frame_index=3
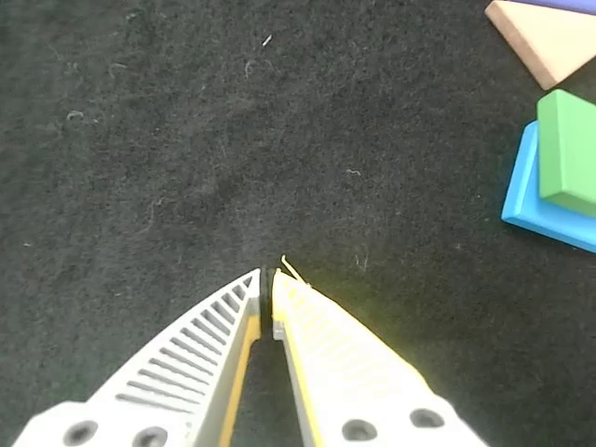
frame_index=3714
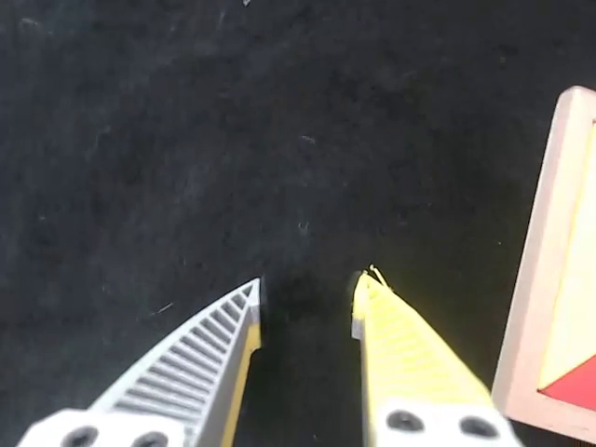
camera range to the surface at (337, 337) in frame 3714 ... 0.138 metres.
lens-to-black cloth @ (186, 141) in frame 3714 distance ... 0.137 metres.
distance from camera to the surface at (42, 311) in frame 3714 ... 0.127 metres.
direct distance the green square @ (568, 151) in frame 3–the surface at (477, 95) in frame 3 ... 0.034 metres.
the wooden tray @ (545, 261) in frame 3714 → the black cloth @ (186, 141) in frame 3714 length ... 0.125 metres.
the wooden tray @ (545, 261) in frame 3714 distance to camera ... 0.142 metres.
